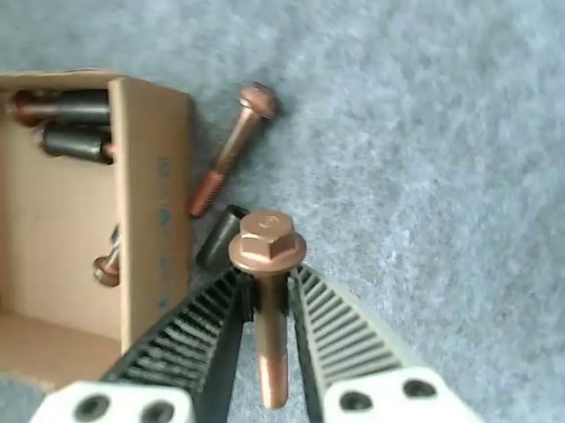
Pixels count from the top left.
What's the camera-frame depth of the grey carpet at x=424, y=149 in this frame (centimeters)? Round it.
About 17 centimeters
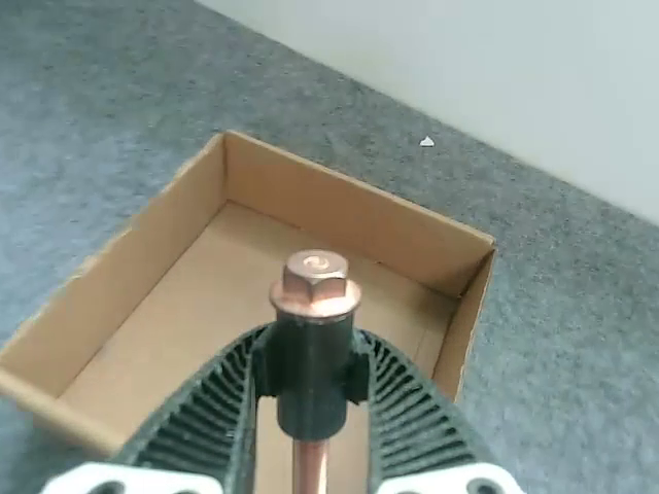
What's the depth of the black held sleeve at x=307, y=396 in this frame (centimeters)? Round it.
About 11 centimeters
